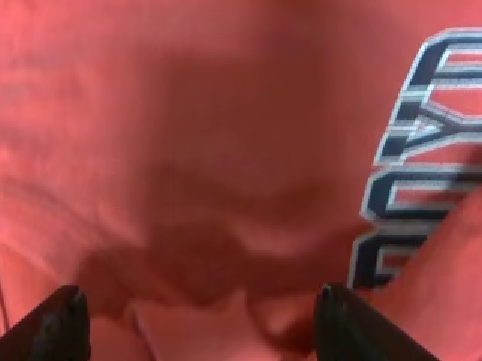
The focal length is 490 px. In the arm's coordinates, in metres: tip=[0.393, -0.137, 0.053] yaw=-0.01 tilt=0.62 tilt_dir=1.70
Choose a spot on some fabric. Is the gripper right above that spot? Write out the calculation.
Fabric: pixel (297, 68)
Where the gripper would land: (217, 273)
Offset right in the image ≈ 0.025 m
Offset up in the image ≈ 0.066 m
Image right, in the arm's axes = (cos(yaw), sin(yaw)) = (cos(-0.01), sin(-0.01)) = (1.000, -0.010)
Image up, in the arm's axes = (-sin(yaw), cos(yaw)) = (0.010, 1.000)
Move = offset right · image right + offset up · image up = 0.025 · (1.000, -0.010) + 0.066 · (0.010, 1.000) = (0.026, 0.066) m
Target = tip + move = (0.393, -0.137) + (0.026, 0.066) = (0.419, -0.071) m
Length of the move = √(0.026² + 0.066²) = 0.071 m
Lined up (within 0.02 m)? 0.071 ≥ 0.02, so no
